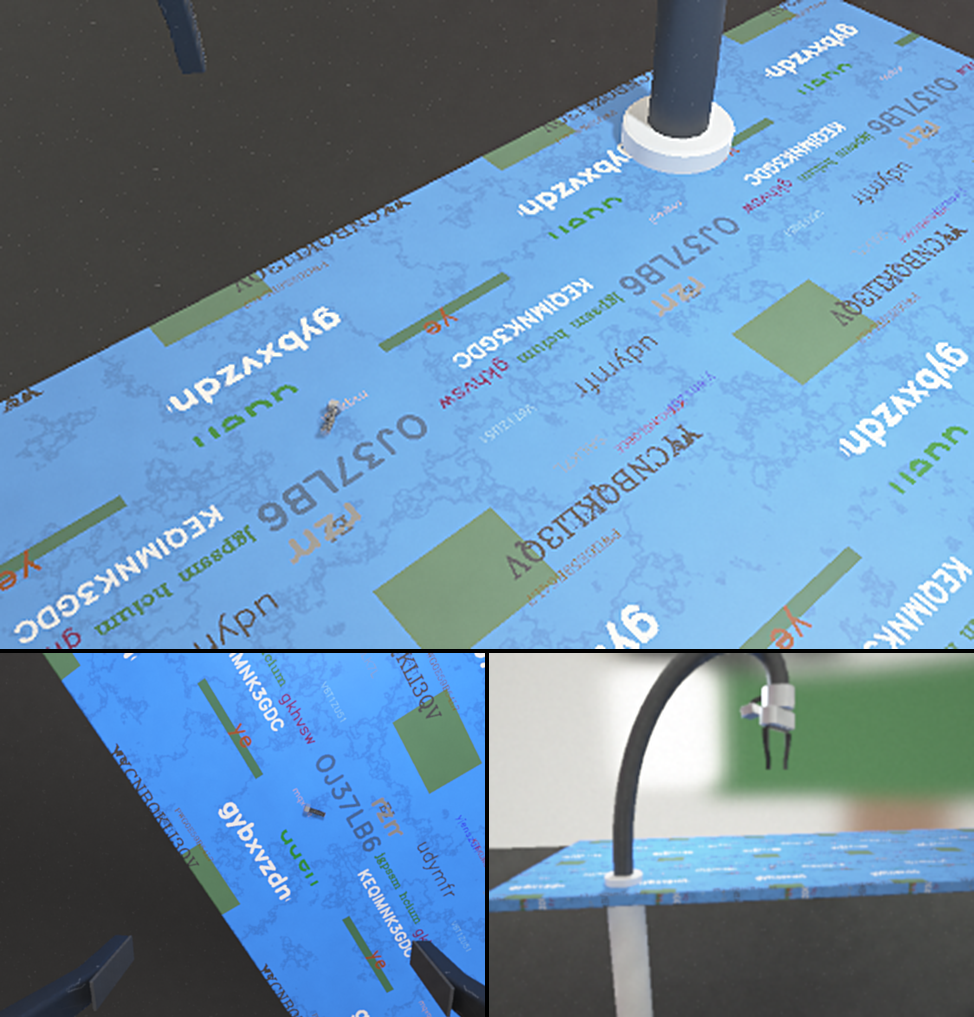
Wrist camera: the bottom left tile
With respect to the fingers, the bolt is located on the right.
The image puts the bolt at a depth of 38.5 cm.
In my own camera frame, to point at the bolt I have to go up.
